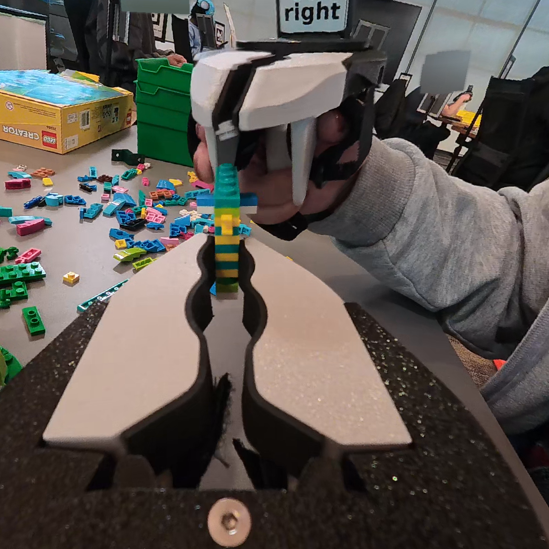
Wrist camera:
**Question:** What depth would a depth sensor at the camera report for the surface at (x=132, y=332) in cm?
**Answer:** 8.2

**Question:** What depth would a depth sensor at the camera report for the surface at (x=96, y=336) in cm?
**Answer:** 8.0

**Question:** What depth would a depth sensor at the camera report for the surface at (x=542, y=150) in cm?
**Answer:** 223.3

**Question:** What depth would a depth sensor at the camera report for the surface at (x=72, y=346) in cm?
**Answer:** 7.6

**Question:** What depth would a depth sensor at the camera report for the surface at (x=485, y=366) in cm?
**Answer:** 158.3

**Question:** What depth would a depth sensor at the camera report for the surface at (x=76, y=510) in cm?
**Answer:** 4.8

